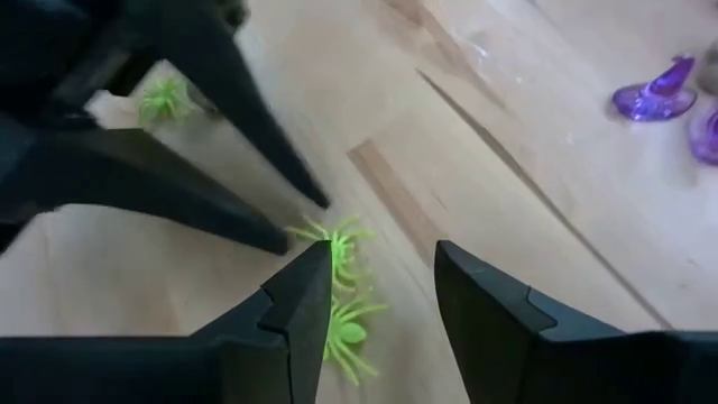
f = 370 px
Right or left — which way should the gripper go to line up with the lime-green spider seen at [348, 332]?
Answer: left
Someone wants to drag the lime-green spider to the purple trinket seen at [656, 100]. Do they drag it right or left in the picture?
Answer: right
If the gripper has to get closer to the lime-green spider, which way should it move vertically in the image, down or up?
Answer: down
In the direction the gripper is pointing, would moving 80 millimeters leave the fingertips short of the purple trinket? Answer yes or no.
Answer: no
Measured from the lime-green spider, is the purple trinket up or down in the camera frame?
Answer: up
